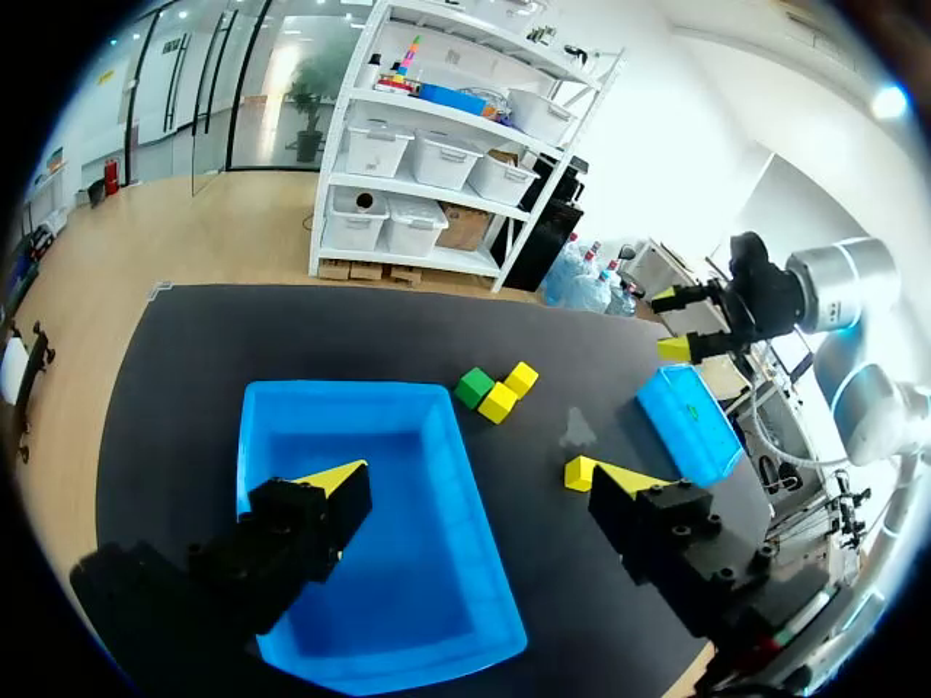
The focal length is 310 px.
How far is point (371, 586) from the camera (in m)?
0.183
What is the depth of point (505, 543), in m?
0.254
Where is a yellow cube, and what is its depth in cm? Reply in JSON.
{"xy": [499, 400], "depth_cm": 33.5}
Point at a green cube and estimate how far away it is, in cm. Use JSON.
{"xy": [473, 386], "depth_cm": 33.6}
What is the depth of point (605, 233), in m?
2.491
